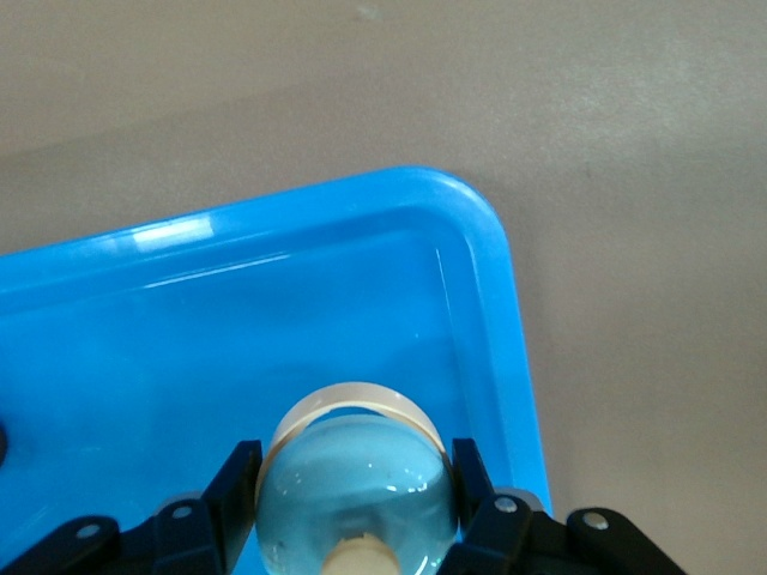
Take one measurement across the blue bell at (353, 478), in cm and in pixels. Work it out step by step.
Real size ≈ 5.5 cm
Endpoints: (258, 478), (453, 478)
Apparent size = 453 − 258 = 195 px
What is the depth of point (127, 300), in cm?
20.4
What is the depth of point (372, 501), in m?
0.117
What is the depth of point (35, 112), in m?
0.192
